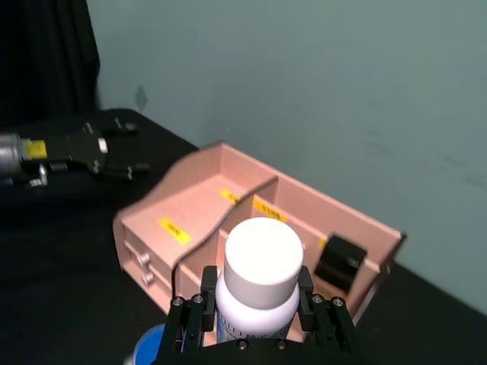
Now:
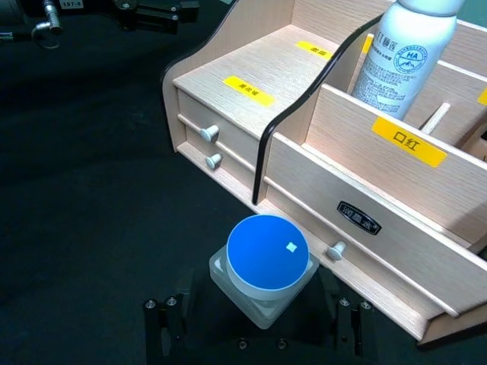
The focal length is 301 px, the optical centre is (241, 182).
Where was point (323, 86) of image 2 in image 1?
[219, 231]
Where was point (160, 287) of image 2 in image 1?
out of view
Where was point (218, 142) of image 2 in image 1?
[150, 266]
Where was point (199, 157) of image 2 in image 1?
[139, 275]
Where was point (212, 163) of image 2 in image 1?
[145, 281]
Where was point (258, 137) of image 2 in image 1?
[170, 267]
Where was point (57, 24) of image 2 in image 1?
[46, 183]
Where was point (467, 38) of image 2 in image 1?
[318, 200]
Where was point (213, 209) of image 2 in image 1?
[142, 319]
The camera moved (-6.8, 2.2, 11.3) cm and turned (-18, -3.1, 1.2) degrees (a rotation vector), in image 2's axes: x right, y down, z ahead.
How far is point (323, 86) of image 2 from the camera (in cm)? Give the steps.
Match in image 1: (219, 231)
Lens distortion: small
Corrected for the turn = (219, 231) rotated by (18, 3.1, -1.2) degrees = (236, 136)
Disparity in x = 236 - 323 = -87 px
Pixels from centre = 236 - 241 = -5 px
Depth = (focal length * move right - pixels from centre * move ahead) / disparity = (301 * (-6.8) - (-5) * 11.3) / (-87) = (-2046.8 - (-56.5)) / (-87) = -1990.3 / (-87) = 22.9 cm
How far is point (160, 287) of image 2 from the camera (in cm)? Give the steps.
Match in image 1: out of view, so can't triangulate
Depth ~ 22.8 cm
